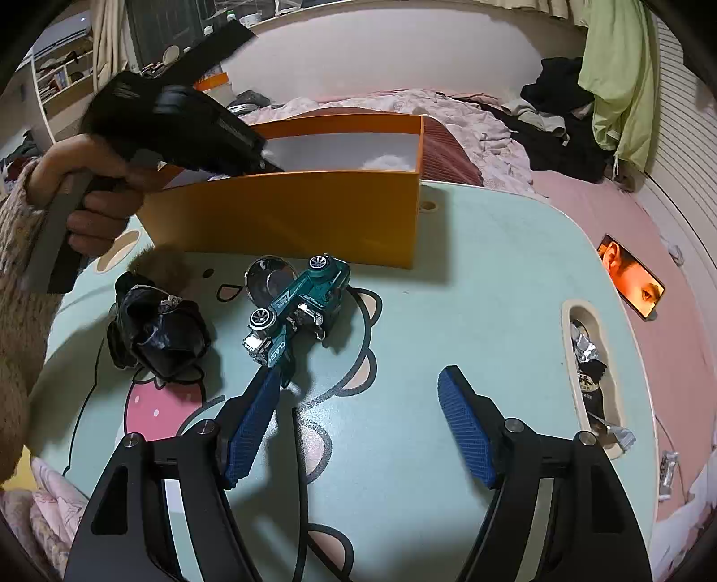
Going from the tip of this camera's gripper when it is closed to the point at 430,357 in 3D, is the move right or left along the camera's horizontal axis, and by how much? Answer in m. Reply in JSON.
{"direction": "right", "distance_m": 0.035}

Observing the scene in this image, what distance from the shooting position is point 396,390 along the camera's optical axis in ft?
0.389

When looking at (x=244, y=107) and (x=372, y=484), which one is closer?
(x=372, y=484)

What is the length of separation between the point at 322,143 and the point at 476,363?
0.736 feet

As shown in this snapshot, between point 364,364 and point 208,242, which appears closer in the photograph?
point 364,364

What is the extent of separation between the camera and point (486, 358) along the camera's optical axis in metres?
0.123

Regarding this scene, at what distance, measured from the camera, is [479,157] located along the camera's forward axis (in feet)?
1.648

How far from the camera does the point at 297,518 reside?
83 mm

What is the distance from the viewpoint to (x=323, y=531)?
80mm

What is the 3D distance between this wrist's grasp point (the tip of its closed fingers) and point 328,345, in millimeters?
22

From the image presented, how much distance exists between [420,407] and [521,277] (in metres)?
0.107

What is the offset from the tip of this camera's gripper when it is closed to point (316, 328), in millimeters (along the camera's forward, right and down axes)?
(1, -20, -23)

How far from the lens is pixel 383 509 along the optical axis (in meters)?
0.085

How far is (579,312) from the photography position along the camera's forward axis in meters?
0.132

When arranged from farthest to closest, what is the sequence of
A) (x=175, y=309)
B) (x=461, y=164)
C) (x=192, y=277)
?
(x=461, y=164) → (x=192, y=277) → (x=175, y=309)

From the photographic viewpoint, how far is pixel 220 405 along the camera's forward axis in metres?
0.118

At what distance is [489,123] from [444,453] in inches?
37.43

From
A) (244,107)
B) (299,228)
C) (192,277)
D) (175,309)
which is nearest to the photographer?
(175,309)

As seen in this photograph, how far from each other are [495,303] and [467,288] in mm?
19

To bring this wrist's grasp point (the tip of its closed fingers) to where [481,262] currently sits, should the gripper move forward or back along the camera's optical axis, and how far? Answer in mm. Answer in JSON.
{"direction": "forward", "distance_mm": 36}

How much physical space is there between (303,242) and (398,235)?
0.060 meters

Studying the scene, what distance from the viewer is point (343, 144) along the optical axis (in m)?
0.223

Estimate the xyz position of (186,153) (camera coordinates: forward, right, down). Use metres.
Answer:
(0.115, -0.094, -0.081)

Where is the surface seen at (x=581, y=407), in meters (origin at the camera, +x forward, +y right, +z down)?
(0.095, 0.112, 0.053)

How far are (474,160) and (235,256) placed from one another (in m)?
0.458

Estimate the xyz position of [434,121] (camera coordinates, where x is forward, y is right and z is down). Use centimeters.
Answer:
(26.5, 9.1, -20.9)

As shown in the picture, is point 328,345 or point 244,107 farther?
point 244,107
